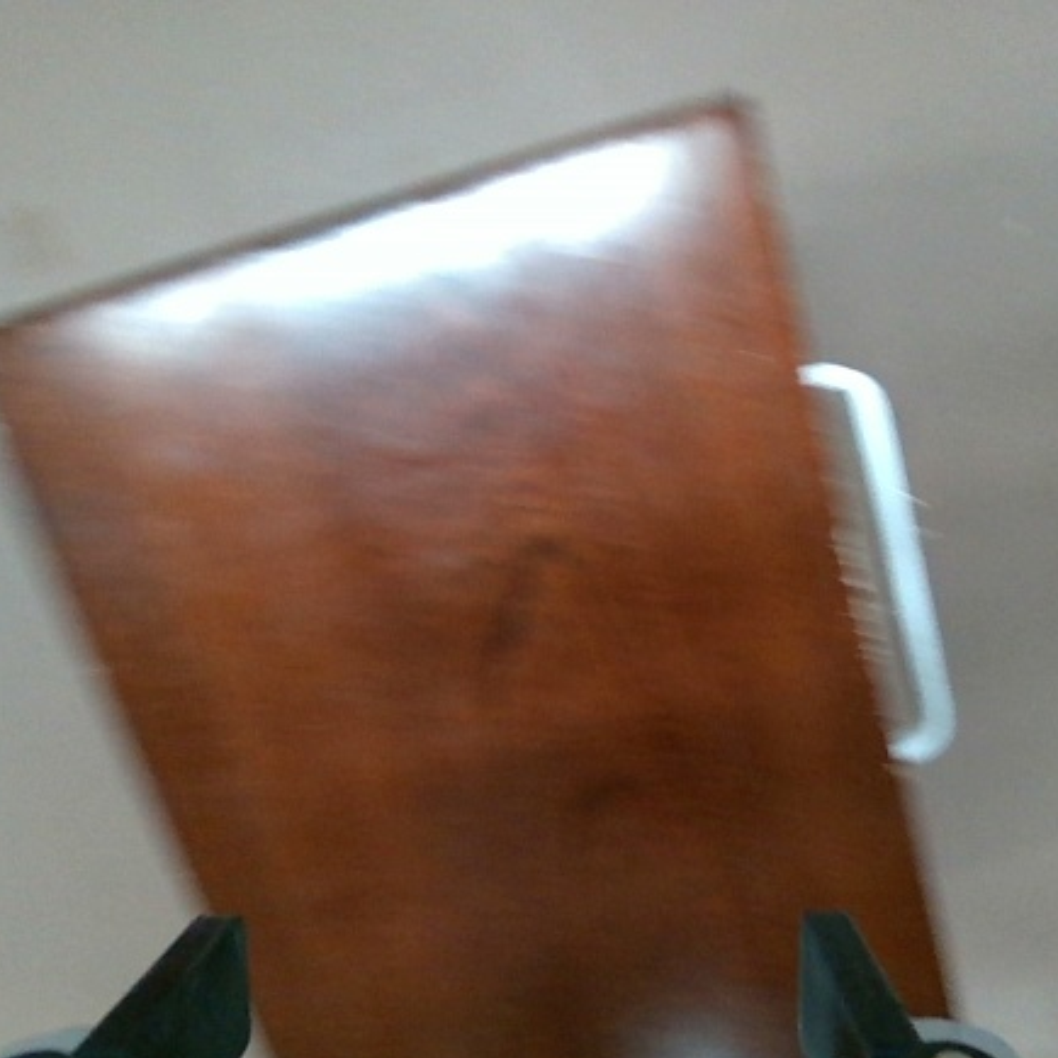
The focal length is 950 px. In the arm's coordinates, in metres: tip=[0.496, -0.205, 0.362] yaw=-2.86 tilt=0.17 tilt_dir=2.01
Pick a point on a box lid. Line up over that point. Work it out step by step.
Box lid: pixel (480, 631)
Spot straight below the gripper: (540, 661)
Offset right in the image ≈ -0.019 m
Offset up in the image ≈ 0.012 m
Image right, in the arm's axes = (cos(yaw), sin(yaw)) = (cos(-2.86), sin(-2.86)) = (-0.961, -0.278)
Image up, in the arm's axes = (-sin(yaw), cos(yaw)) = (0.278, -0.961)
Move = offset right * image right + offset up * image up = -0.019 * (-0.961, -0.278) + 0.012 * (0.278, -0.961) = (0.022, -0.006) m
Goal = tip + move = (0.496, -0.205) + (0.022, -0.006) = (0.518, -0.211) m
Length of the move = sqrt(0.022^2 + (-0.006)^2) = 0.023 m
Lined up already (within 0.02 m)? 0.023 >= 0.02, so no
